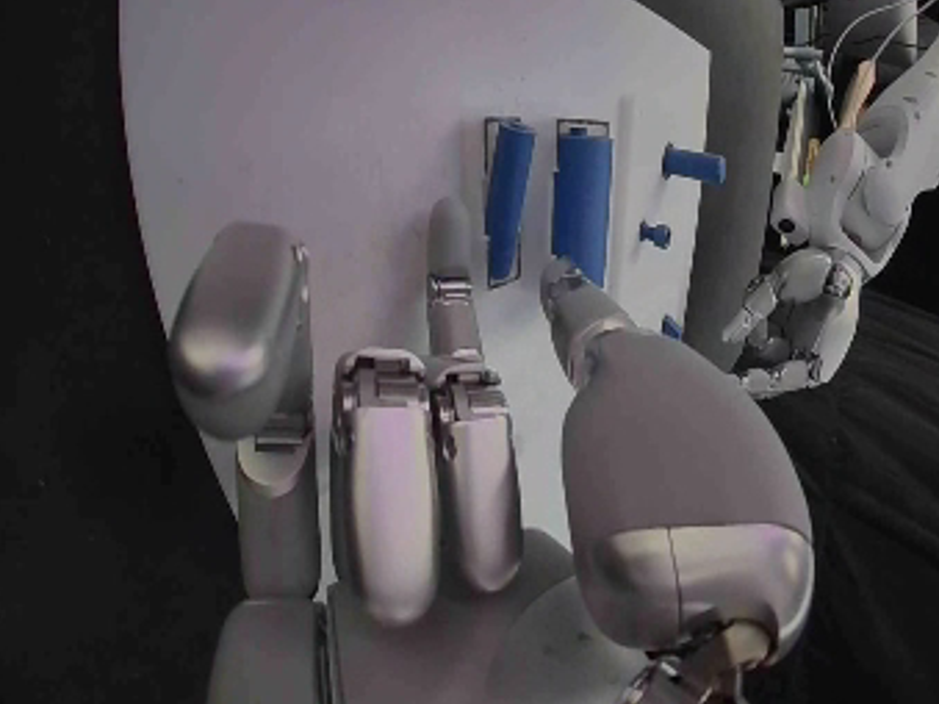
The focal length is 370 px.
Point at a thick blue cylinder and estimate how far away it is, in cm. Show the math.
Pixel: (583, 178)
Endpoints: (556, 207), (609, 209)
Span in pixels = √((609 - 556)² + (209 - 207)²) = 53 px
Real span ≈ 2.4 cm
Depth = focal length · real span / span in pixels = 370 · 2.4 / 53 = 16.8 cm
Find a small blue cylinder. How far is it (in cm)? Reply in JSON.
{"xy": [511, 173], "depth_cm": 13.5}
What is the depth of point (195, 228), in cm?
8.3
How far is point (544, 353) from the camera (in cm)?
21.0
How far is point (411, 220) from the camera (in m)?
0.135
